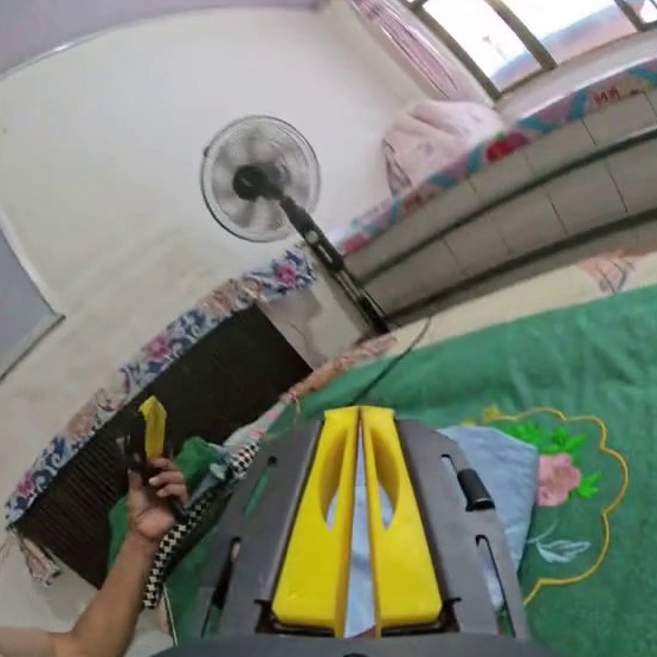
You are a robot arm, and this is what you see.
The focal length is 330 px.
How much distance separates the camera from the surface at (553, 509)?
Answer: 23.8 centimetres
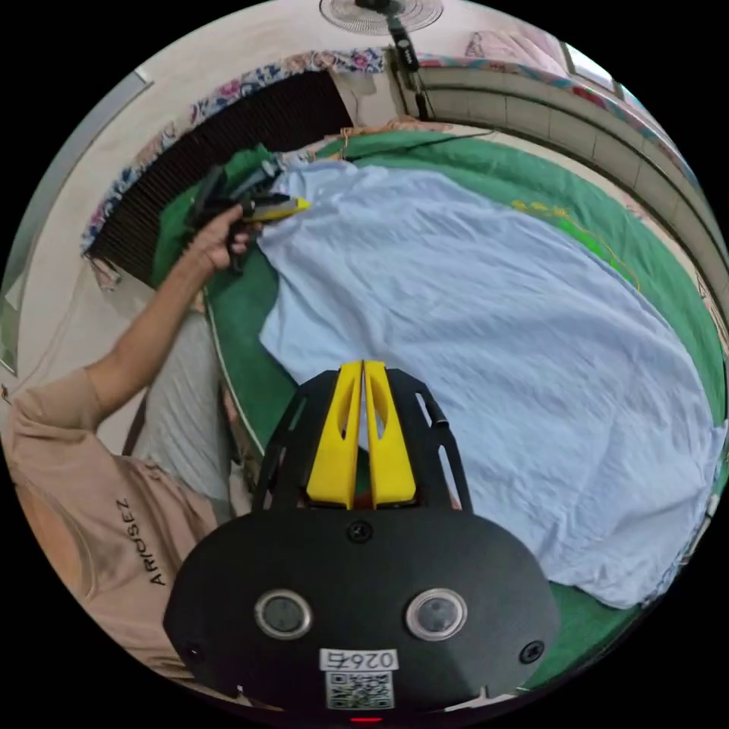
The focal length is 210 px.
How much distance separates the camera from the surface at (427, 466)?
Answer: 6.6 centimetres
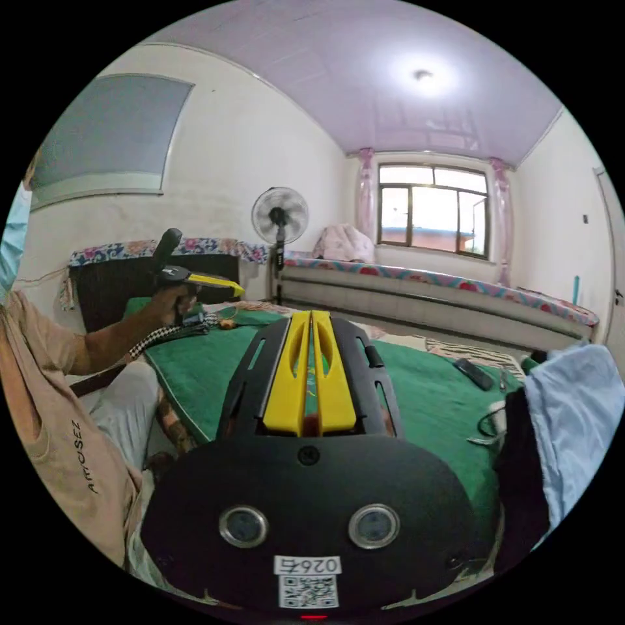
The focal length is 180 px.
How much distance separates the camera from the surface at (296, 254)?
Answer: 251.9 centimetres
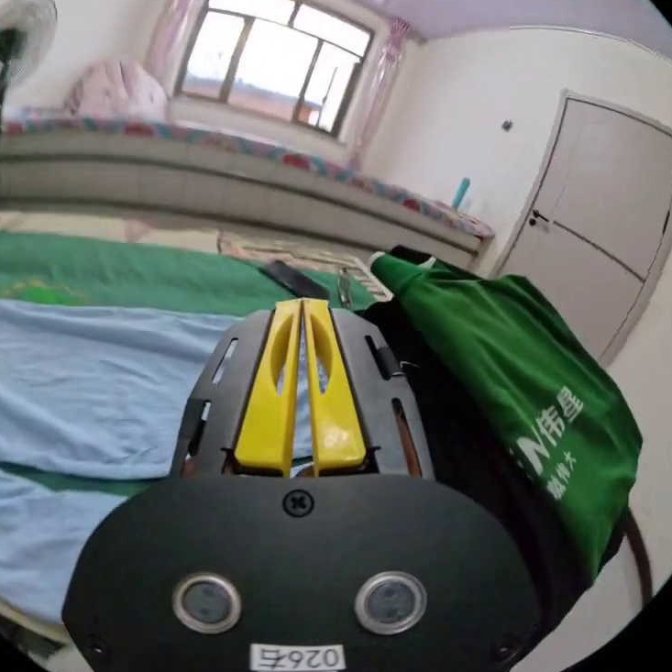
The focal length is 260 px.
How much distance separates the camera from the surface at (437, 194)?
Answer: 240.3 centimetres
